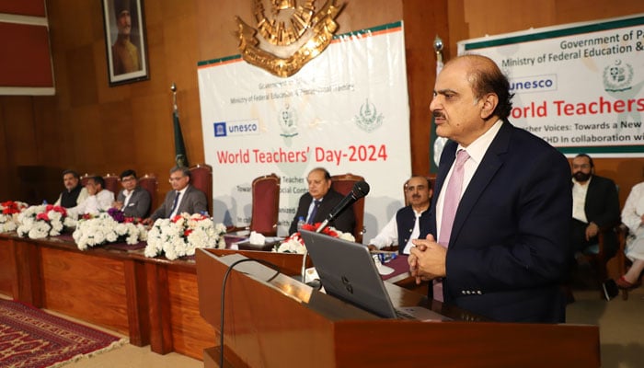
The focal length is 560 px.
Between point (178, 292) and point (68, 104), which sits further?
point (68, 104)

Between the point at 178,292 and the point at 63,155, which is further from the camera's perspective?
the point at 63,155

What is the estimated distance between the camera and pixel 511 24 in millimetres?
4578

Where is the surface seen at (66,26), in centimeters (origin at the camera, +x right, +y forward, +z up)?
(-424, 924, 262)

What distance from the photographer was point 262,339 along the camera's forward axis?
4.17 feet

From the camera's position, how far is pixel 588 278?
14.6 ft

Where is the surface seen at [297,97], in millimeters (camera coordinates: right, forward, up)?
(-257, 5852, 906)

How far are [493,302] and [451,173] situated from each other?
0.37 metres

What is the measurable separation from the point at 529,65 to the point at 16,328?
439 centimetres

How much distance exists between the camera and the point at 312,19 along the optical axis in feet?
18.6

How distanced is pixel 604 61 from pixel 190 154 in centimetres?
514

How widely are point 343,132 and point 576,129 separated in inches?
82.9

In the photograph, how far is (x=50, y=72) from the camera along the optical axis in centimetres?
961

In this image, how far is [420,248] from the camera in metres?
1.39

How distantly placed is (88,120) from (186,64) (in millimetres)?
2763

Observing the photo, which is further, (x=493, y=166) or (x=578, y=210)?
(x=578, y=210)

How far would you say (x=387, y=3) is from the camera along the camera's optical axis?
504 centimetres

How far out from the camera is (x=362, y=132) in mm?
5273

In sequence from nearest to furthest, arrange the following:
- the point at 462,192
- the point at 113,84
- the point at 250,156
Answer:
the point at 462,192 → the point at 250,156 → the point at 113,84

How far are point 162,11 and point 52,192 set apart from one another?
432 centimetres

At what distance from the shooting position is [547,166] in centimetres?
133

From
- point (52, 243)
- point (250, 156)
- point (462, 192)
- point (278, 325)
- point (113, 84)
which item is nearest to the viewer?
point (278, 325)

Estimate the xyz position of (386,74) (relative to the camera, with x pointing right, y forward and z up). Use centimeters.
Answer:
(58, 500, 99)
